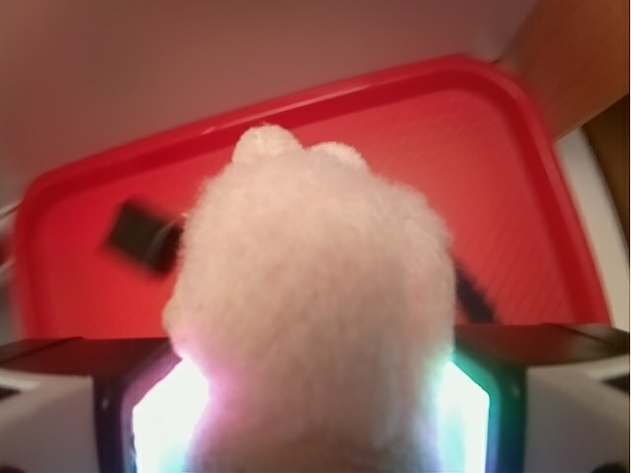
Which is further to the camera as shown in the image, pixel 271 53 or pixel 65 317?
pixel 65 317

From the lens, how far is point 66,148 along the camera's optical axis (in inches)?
9.66

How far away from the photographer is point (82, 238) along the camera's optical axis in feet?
0.854

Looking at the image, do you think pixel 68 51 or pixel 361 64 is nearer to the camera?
pixel 68 51

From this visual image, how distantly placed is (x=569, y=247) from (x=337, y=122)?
184mm

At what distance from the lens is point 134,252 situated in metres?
0.227

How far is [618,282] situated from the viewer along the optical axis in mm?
211

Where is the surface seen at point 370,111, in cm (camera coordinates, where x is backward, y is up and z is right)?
(-24.8, 10.0, 5.4)

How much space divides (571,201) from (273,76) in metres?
0.218

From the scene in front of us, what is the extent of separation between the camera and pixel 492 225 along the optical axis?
225mm

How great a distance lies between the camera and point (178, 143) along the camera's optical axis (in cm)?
24.8

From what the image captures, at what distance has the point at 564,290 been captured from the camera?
21.3 cm

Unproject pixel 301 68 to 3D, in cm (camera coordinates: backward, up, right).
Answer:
(-22.1, 12.0, 0.1)

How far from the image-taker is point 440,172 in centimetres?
23.4

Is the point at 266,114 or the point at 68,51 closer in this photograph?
the point at 68,51

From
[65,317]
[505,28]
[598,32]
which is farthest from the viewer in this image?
[65,317]

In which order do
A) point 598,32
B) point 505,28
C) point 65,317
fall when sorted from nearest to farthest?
point 598,32, point 505,28, point 65,317

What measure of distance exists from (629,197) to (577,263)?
0.065 meters

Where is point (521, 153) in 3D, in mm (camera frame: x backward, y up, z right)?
(-228, 64, 161)

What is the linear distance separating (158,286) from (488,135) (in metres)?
0.274

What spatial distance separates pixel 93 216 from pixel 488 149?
1.035ft

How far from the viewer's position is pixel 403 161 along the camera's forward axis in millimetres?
238

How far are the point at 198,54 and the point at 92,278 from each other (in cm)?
18.9
